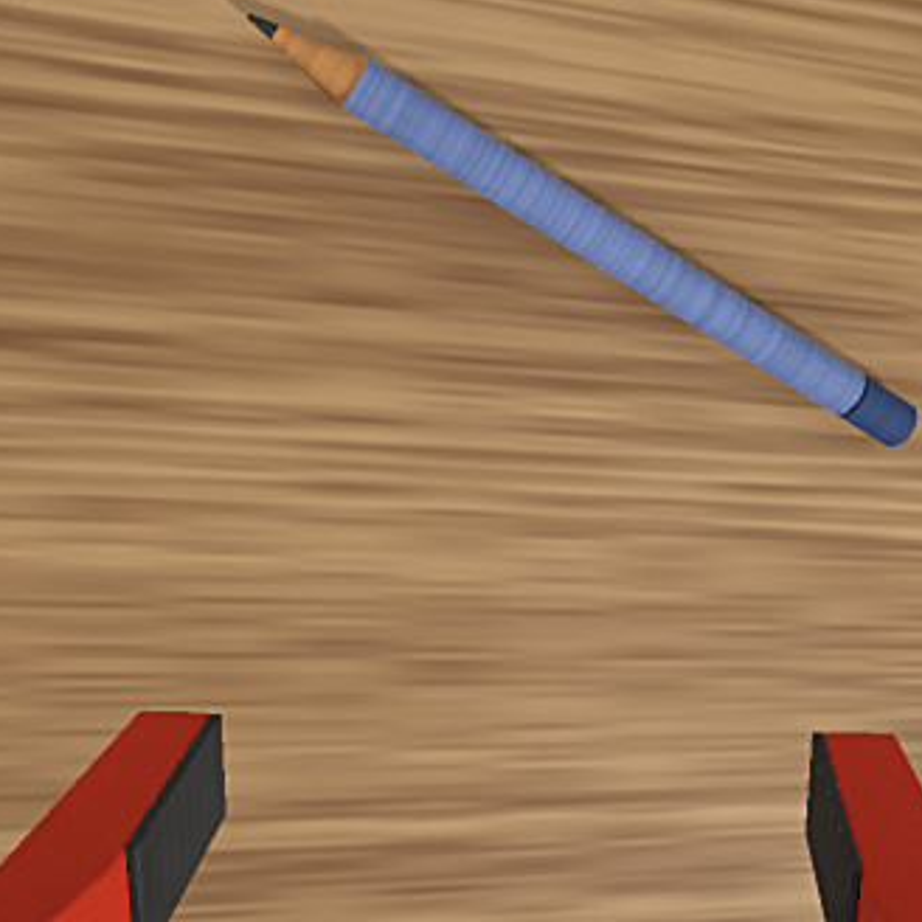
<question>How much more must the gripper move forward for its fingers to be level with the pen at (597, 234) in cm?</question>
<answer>10.1 centimetres</answer>
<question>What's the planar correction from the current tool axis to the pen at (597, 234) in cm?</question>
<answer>right: 0.6 centimetres, up: 4.4 centimetres</answer>
